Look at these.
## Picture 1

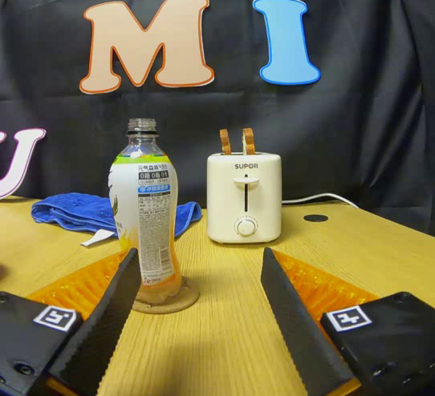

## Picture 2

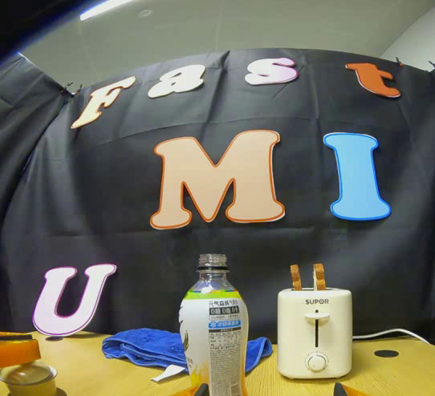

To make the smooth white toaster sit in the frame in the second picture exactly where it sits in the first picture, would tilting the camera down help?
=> Yes
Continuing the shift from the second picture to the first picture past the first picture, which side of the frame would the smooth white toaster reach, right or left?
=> Left
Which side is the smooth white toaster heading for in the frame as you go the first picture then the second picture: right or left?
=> Right
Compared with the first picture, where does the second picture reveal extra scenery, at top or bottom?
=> Top
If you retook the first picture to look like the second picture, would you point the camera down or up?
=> Up
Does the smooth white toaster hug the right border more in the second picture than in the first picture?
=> Yes
